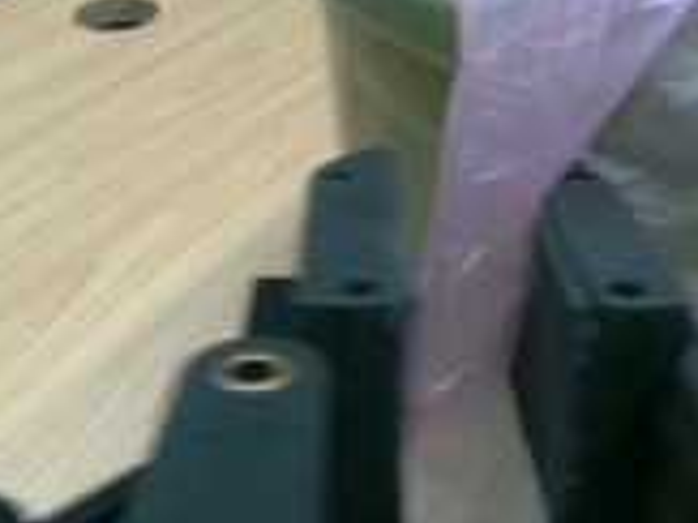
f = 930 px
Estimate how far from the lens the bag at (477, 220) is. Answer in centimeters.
9.5 centimeters
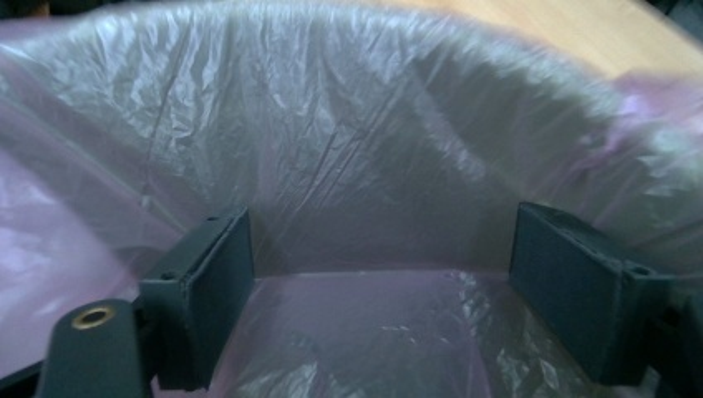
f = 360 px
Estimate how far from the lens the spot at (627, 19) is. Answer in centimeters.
38.1 centimeters
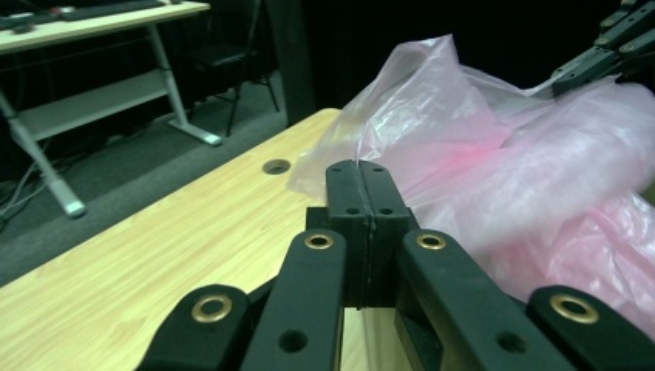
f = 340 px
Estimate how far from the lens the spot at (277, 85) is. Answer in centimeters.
251.5 centimeters
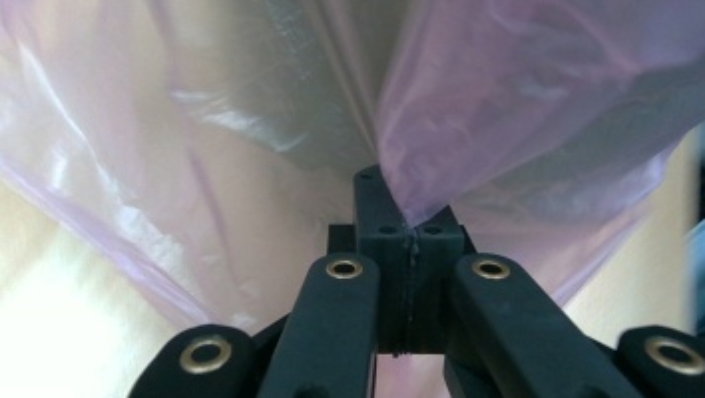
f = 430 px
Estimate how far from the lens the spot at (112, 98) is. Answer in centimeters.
16.7 centimeters
